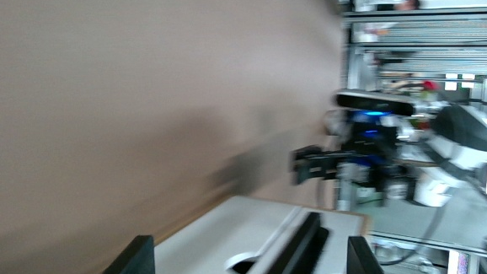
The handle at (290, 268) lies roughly 0.12 meters from the fingertips.
